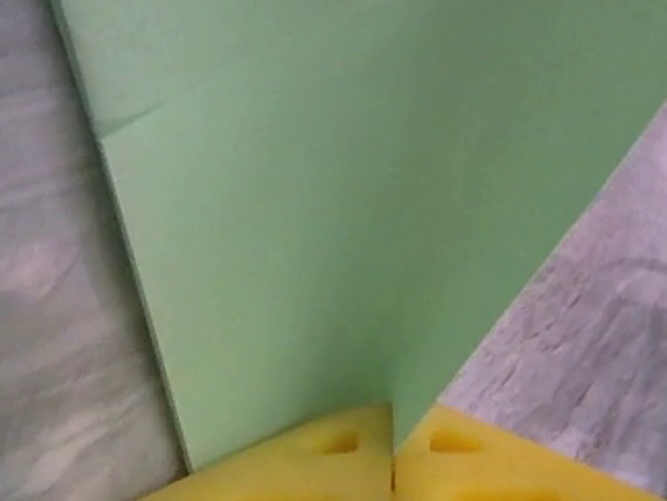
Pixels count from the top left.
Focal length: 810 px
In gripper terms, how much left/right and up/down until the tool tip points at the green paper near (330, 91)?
Left: 0.6 centimetres and up: 4.1 centimetres.
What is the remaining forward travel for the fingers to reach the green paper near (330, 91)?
0.8 centimetres.
